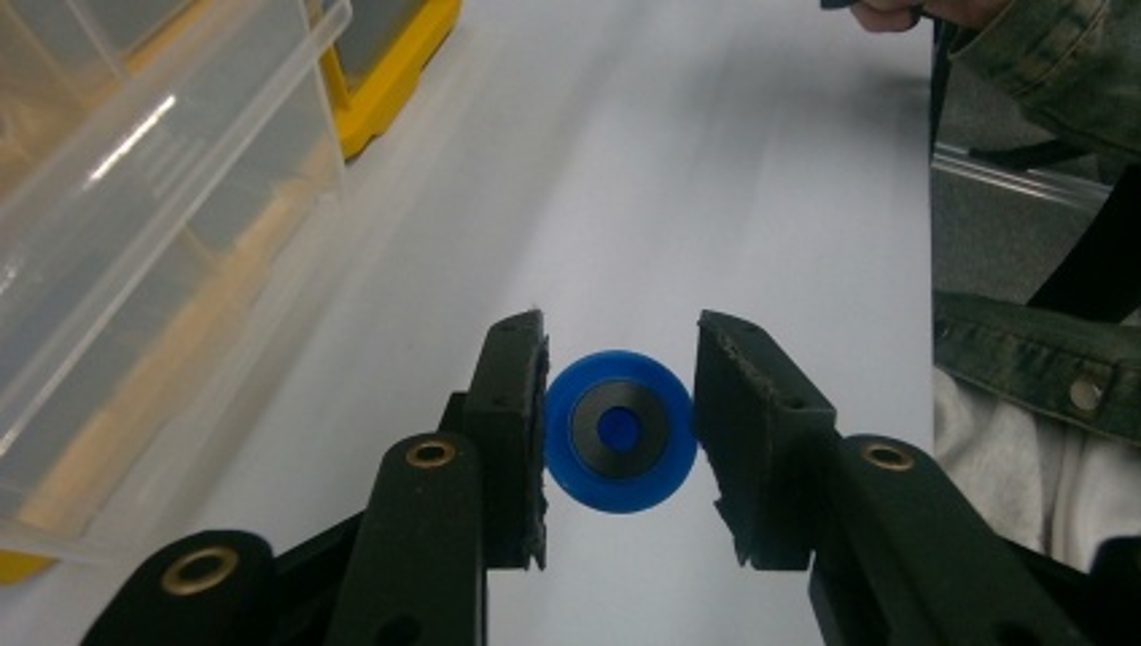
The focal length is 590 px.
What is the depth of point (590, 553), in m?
0.247
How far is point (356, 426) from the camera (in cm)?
26.7
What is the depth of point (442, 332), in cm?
29.5
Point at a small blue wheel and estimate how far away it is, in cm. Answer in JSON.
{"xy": [620, 410], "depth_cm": 8.9}
